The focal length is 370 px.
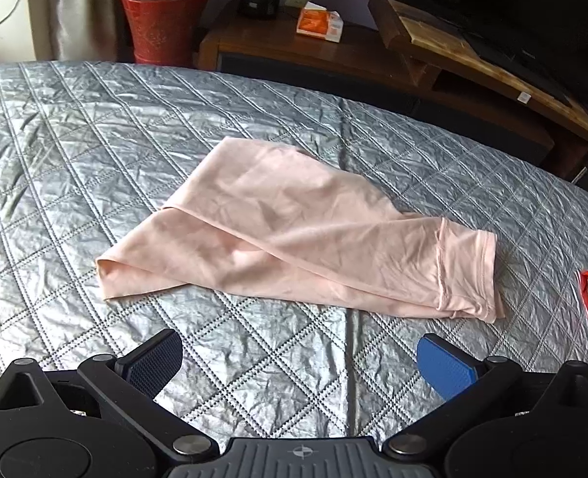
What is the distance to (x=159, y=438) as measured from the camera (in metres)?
0.060

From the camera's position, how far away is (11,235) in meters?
0.292

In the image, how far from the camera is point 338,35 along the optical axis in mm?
970

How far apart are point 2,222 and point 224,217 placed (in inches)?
9.80

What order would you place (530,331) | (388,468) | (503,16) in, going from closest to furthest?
(388,468), (530,331), (503,16)

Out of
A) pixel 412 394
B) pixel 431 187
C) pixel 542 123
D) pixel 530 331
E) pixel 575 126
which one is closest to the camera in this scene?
pixel 412 394

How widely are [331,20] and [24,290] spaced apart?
1.034 meters

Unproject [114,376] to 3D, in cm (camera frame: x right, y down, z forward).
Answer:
(-4.6, 3.5, 8.1)

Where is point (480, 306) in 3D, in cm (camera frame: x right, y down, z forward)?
(19.2, 6.8, 33.9)

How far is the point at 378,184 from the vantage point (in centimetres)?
44.5

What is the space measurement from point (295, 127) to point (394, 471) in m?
0.456

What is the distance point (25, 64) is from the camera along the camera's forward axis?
0.462 m

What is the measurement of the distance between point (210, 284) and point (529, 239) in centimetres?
45.0

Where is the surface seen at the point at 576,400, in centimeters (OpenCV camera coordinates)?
(7.6, 4.3, 6.9)

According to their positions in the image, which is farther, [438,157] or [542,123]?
[542,123]

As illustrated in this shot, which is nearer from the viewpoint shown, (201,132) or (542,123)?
(201,132)

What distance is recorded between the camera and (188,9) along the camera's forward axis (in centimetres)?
80.3

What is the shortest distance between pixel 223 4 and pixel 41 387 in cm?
139.5

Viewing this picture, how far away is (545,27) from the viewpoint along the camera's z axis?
0.829 meters

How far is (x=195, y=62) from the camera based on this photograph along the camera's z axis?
3.234 feet

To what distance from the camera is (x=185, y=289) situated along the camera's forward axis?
12.16 inches

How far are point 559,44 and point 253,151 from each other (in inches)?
47.08

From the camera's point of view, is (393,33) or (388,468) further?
(393,33)
